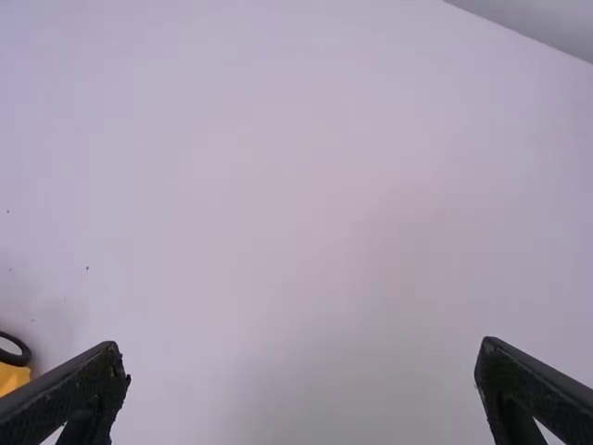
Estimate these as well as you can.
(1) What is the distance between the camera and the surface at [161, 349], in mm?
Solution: 201mm
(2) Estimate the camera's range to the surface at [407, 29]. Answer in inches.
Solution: 11.1in
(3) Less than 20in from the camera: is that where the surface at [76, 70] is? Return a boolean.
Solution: true
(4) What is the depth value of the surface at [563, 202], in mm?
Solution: 228mm
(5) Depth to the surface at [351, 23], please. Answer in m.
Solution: 0.286m
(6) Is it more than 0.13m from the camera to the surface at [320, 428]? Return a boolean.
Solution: true
